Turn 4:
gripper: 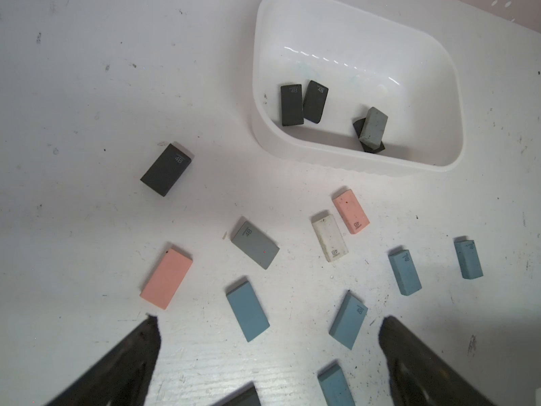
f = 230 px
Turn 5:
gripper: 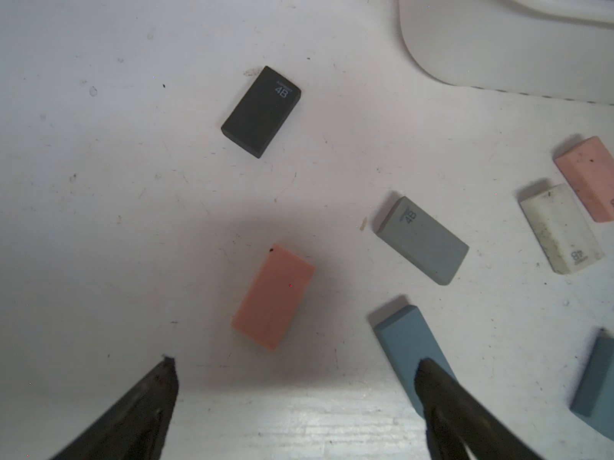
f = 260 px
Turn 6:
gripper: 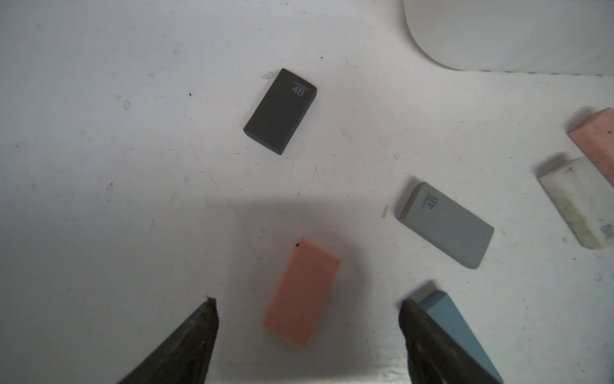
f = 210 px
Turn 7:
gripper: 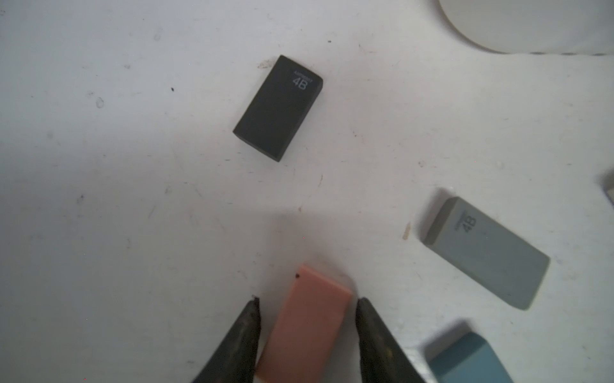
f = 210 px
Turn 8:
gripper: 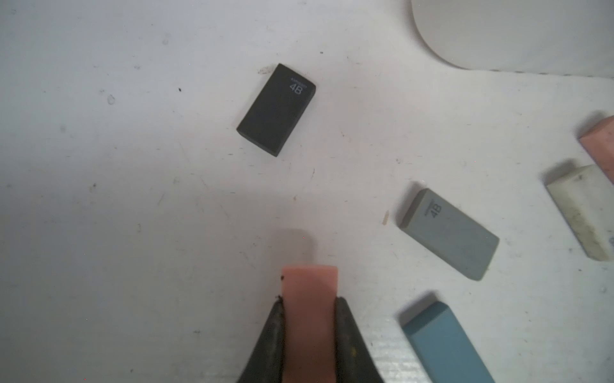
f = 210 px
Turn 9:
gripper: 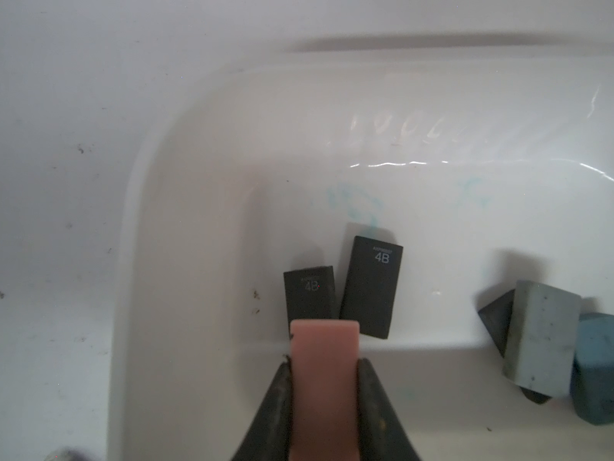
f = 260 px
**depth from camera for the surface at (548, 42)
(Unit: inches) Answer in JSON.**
{"result_in": 6.0}

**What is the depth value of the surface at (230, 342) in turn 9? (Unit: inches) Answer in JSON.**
{"result_in": 5.4}

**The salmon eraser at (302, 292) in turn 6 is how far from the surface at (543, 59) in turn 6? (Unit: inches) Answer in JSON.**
{"result_in": 7.3}

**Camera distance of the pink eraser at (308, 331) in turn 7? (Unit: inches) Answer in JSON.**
{"result_in": 3.5}

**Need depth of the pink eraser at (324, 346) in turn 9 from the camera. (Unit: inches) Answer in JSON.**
{"result_in": 3.5}

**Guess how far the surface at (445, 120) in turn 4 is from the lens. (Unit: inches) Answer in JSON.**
{"result_in": 10.9}

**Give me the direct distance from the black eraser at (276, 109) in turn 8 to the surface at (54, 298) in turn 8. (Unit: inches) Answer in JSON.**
{"result_in": 5.7}

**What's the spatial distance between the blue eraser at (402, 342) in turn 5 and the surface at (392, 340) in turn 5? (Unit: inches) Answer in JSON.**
{"result_in": 0.2}

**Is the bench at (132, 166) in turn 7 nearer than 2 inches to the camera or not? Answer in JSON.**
{"result": false}

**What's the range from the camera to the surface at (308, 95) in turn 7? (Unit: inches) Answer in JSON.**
{"result_in": 4.1}

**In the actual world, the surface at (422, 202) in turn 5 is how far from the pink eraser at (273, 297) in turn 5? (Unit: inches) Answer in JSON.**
{"result_in": 3.9}

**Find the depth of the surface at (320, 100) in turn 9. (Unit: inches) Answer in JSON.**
{"result_in": 4.0}

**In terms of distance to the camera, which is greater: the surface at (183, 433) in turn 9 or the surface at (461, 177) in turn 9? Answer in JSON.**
{"result": "surface at (461, 177) in turn 9"}

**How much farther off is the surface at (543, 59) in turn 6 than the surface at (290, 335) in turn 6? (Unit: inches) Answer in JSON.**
{"result_in": 0.8}

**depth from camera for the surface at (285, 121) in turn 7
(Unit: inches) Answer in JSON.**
{"result_in": 4.0}

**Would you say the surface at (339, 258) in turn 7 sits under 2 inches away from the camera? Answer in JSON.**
{"result": false}

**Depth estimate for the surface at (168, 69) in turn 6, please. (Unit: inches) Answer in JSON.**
{"result_in": 5.5}

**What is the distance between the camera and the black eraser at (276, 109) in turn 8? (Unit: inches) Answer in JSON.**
{"result_in": 4.6}

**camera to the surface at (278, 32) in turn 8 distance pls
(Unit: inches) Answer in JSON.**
{"result_in": 5.3}

